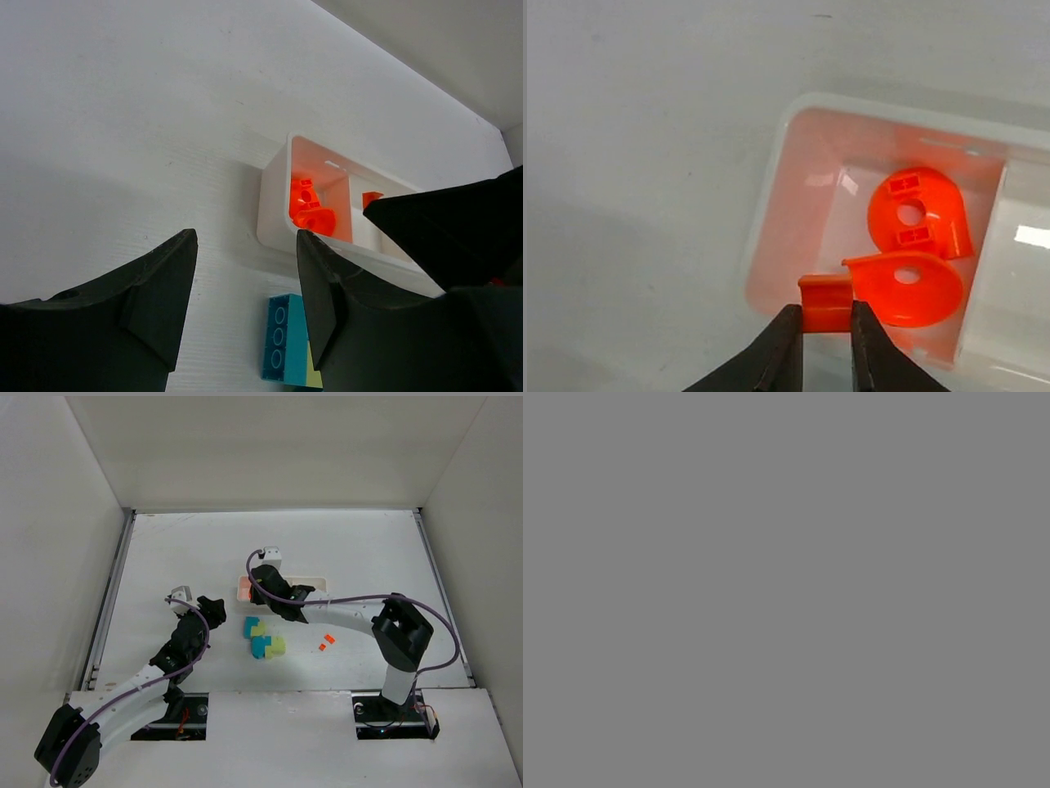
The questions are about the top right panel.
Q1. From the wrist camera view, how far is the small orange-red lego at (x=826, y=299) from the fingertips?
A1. 0.4 centimetres

